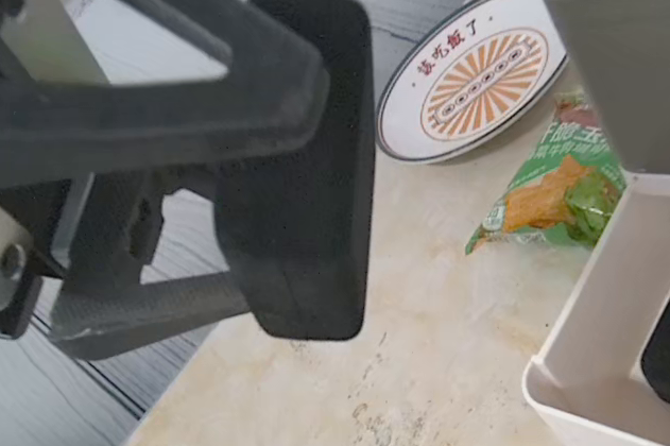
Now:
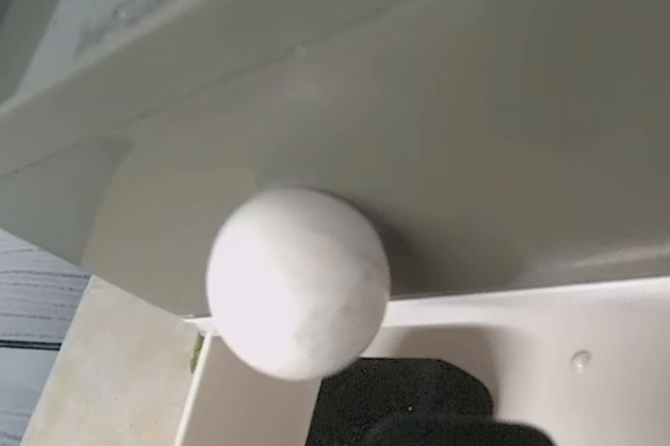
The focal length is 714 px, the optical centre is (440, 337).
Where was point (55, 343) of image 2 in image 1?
hidden
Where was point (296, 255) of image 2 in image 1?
out of view
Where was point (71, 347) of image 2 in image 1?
hidden
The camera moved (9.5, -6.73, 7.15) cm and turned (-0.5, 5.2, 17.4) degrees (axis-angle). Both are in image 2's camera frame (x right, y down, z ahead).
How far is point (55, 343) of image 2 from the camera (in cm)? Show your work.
Same point in image 1: hidden, so can't triangulate
Estimated depth: about 64.0 cm
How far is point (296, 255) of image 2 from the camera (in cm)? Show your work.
Same point in image 1: out of view, so can't triangulate
Estimated depth: about 10.1 cm
